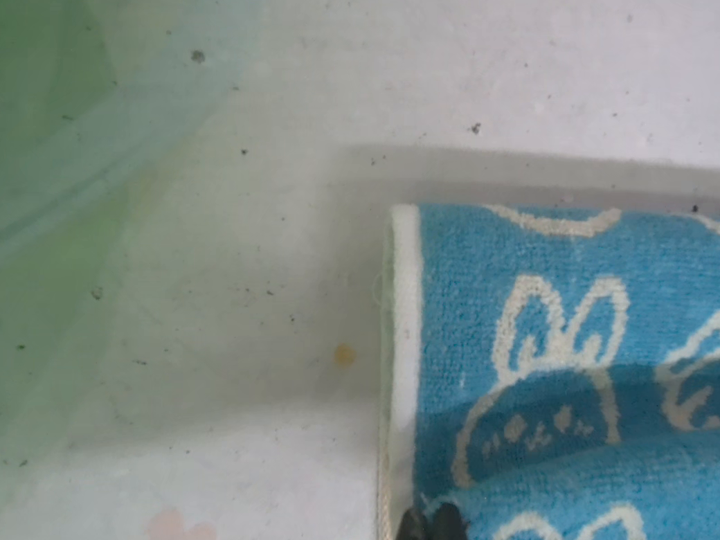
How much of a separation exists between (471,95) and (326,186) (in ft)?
0.154

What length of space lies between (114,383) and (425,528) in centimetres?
8.3

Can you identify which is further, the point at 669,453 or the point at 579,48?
the point at 579,48

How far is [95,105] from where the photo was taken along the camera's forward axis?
0.120m

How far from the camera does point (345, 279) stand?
128 millimetres

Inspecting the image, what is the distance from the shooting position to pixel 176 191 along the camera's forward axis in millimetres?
123

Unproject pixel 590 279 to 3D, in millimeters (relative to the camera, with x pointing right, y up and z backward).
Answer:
(57, -2, -107)

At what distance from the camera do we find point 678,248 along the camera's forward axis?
11.0 cm

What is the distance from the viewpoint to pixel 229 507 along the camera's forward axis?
0.129 metres

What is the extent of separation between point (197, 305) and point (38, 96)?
5.5 centimetres

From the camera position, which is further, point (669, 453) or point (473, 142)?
point (473, 142)

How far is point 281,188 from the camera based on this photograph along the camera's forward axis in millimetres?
125

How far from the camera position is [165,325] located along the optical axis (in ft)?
0.408

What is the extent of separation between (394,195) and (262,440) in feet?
0.230

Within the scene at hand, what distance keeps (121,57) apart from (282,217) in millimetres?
49

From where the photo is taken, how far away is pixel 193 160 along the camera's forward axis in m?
0.122

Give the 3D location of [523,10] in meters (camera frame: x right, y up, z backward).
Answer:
(0.047, 0.069, -0.128)

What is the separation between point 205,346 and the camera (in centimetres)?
12.6

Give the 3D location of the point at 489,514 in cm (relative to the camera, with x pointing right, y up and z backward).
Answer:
(2.7, -4.8, -9.4)
